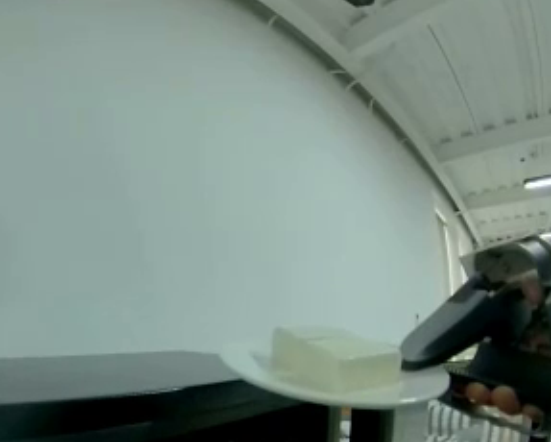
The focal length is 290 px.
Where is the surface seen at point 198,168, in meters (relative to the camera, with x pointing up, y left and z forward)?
(0.175, 0.233, 0.940)

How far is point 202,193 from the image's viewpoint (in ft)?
3.004

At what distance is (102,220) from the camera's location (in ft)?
2.061

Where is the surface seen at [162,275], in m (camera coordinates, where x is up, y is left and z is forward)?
(-0.133, 0.288, 0.710)

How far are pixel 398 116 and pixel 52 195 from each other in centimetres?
300.5

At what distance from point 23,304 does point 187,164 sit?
0.631m

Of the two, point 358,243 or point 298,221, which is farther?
point 358,243

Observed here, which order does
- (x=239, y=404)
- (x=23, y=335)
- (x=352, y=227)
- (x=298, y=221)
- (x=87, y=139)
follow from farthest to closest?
(x=352, y=227) → (x=298, y=221) → (x=87, y=139) → (x=23, y=335) → (x=239, y=404)

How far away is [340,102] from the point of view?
219.6cm

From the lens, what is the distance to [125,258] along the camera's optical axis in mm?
644

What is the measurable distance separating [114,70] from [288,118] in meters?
0.874

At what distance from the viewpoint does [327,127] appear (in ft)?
6.057

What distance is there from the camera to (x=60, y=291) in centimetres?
48.9

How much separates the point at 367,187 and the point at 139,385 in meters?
2.050

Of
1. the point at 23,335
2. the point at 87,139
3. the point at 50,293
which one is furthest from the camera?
the point at 87,139

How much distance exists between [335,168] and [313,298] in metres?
0.801

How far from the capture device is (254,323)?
0.926m

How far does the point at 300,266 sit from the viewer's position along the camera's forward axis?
3.980 feet

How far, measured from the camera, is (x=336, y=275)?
1.427m

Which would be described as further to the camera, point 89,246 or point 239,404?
point 89,246

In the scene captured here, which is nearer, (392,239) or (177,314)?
(177,314)

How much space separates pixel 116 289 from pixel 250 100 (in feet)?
3.330

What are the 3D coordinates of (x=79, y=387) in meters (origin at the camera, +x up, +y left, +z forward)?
(-0.103, 0.122, 0.135)
